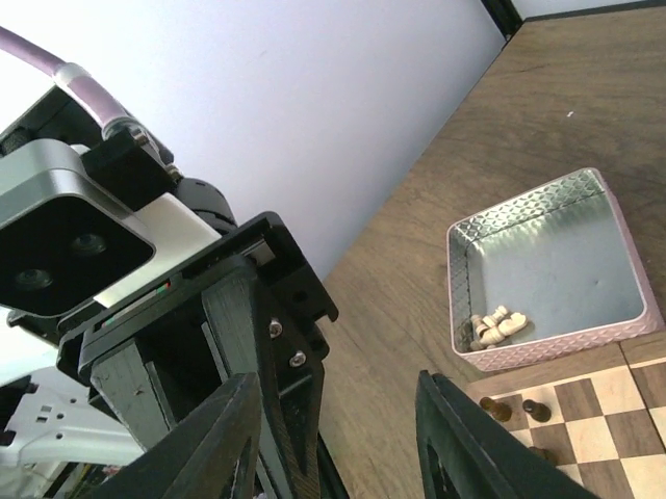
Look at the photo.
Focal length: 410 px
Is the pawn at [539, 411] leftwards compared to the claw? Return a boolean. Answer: false
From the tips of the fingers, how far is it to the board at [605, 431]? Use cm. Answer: The board at [605, 431] is 31.8 centimetres away.
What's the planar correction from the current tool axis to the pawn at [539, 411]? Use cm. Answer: Aligning the claw with the pawn at [539, 411] in the end effector's frame takes 17.1 centimetres to the right and 19.4 centimetres down.
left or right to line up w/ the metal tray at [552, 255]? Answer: I'd say right.
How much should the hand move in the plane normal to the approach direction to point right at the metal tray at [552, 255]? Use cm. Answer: You'd move 23.4 centimetres to the right and 11.9 centimetres down.
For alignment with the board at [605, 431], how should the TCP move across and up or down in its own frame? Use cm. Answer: The sideways and vertical offset from the gripper's axis to the board at [605, 431] is 20.8 centimetres to the right and 18.7 centimetres down.
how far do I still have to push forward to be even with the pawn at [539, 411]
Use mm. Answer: Around 178 millimetres to go.
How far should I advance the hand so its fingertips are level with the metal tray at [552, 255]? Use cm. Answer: 32.5 centimetres more.
